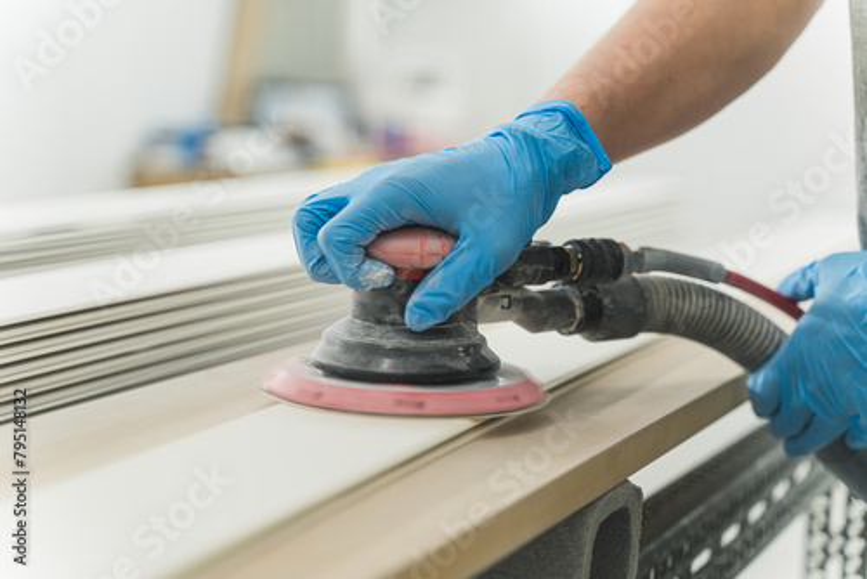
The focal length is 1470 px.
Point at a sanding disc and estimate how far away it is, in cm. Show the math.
Location: (406, 396)
Edges: (264, 385), (545, 399)
Span in pixels = √((545 − 264)² + (399 − 385)²) = 281 px
Actual span ≈ 15.1 cm
Depth = focal length × actual span / span in pixels = 1470 × 15.1 / 281 = 79.0 cm
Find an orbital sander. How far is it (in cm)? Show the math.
Location: (458, 347)
Edges: (266, 389), (718, 264)
Span in pixels = √((718 − 266)² + (389 − 264)²) = 469 px
Actual span ≈ 25.5 cm
Depth = focal length × actual span / span in pixels = 1470 × 25.5 / 469 = 79.9 cm
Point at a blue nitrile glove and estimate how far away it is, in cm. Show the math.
Location: (456, 205)
Edges: (307, 267), (599, 146)
Span in pixels = √((599 − 307)² + (267 − 146)²) = 316 px
Actual span ≈ 16.7 cm
Depth = focal length × actual span / span in pixels = 1470 × 16.7 / 316 = 77.7 cm
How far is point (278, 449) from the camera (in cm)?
71.7
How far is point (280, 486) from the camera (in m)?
0.676
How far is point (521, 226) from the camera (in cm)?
78.6
